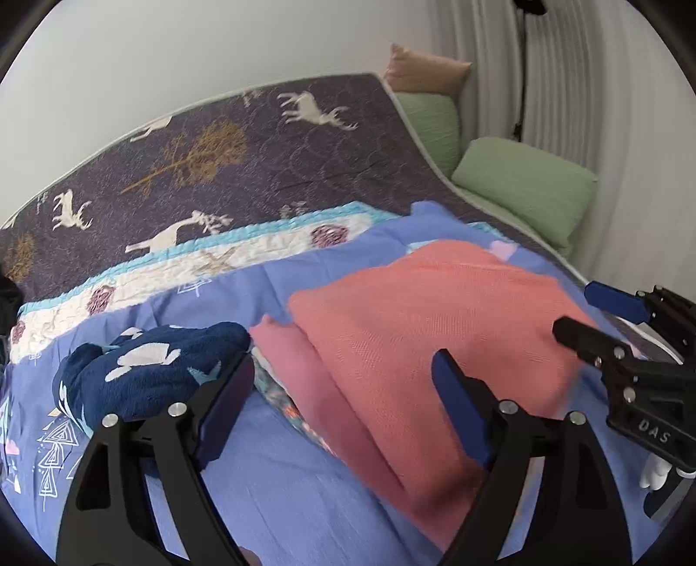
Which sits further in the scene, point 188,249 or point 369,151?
point 369,151

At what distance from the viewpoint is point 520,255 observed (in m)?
0.35

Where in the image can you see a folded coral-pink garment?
(418,331)

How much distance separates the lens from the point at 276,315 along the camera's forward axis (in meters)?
0.39

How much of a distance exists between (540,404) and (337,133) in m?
0.87

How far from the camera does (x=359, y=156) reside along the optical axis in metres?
0.78

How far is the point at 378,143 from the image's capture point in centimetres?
79.9

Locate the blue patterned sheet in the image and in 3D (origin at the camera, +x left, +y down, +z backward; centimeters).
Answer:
(283, 492), at (4.6, 15.6, -15.0)

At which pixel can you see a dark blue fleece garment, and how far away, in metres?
(148, 375), 0.175 metres

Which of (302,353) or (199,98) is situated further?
(199,98)

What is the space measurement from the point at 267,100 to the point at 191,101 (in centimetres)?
29.2

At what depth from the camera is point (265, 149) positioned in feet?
2.35

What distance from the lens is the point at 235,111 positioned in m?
0.70

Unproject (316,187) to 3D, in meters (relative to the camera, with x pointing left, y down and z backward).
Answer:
(0.082, -0.262, -0.703)

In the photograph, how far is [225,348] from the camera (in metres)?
0.25

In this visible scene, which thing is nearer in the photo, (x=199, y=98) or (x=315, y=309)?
(x=315, y=309)

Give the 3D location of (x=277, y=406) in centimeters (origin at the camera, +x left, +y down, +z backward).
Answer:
(6.3, 11.4, -22.2)

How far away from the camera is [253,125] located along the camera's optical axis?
28.25 inches

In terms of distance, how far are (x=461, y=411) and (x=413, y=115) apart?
1.07 metres

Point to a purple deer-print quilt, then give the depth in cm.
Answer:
(261, 153), 71.4 cm

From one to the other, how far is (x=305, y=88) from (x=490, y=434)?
103.9cm
